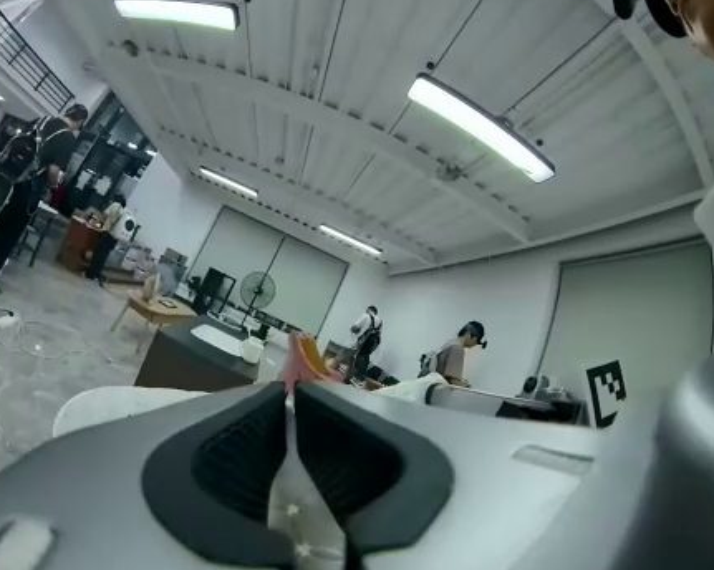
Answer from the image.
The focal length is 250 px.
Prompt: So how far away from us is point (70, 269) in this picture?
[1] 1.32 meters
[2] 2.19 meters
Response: 2

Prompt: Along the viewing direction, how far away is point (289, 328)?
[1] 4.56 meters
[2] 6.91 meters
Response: 1

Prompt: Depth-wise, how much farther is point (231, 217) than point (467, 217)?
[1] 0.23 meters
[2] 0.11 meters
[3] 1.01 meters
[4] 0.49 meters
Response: 3

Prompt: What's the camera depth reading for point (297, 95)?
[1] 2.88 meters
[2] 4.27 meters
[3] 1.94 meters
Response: 3

